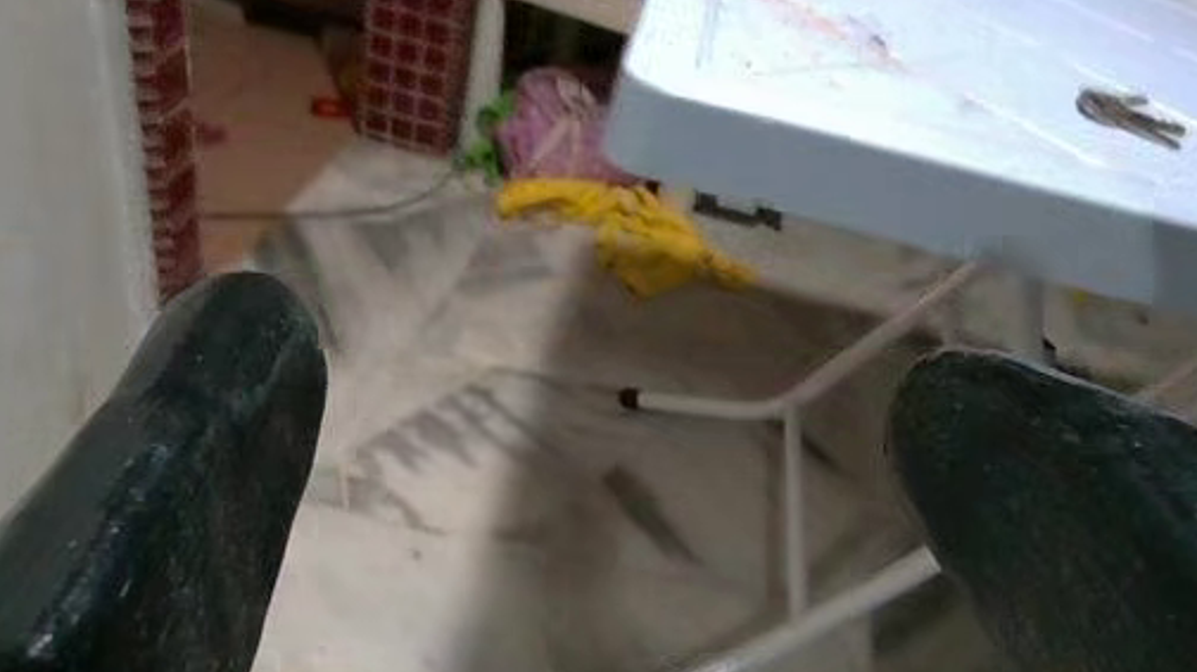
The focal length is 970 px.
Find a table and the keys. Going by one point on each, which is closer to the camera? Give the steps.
Table: at (925, 1), depth ≈ 54.9 cm
Keys: at (1131, 112), depth ≈ 46.7 cm
Comparison: 46.7 < 54.9
Closer: keys
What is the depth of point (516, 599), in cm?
101.0
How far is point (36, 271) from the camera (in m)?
0.697
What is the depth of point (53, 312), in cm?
72.8
